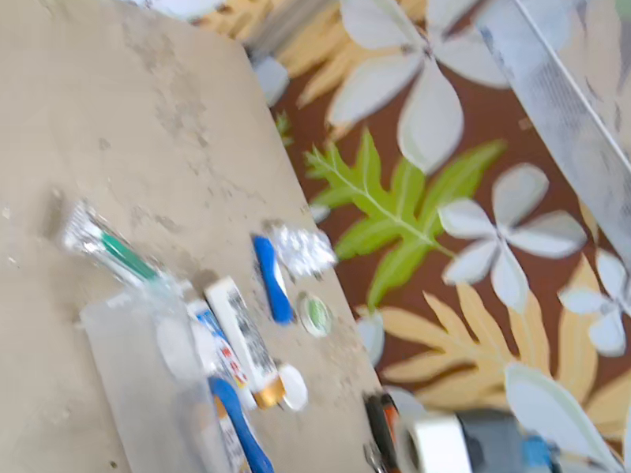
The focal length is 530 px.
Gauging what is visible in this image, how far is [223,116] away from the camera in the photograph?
0.681 metres

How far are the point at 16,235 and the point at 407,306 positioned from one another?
557 mm

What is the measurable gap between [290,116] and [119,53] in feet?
1.146

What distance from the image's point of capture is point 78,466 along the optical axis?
32.1cm

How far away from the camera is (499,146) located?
740 mm

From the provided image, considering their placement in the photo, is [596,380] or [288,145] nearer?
[596,380]

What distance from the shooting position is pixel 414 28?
30.87 inches

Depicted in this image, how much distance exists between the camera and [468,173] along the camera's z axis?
754 millimetres

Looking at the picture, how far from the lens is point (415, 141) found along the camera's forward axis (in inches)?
30.89

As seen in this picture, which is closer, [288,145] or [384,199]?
[384,199]

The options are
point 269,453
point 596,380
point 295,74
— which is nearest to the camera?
point 269,453

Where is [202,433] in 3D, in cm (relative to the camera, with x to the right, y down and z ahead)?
(-8.9, 15.0, 41.4)

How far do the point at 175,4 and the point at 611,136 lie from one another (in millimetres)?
493

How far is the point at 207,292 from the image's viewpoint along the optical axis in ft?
1.636

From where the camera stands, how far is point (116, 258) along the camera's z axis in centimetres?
40.4

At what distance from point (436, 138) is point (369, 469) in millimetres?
395

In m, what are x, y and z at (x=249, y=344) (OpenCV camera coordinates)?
(-0.062, 0.095, 0.498)

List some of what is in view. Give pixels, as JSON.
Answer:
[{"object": "empty clear jar", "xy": [146, 405]}]
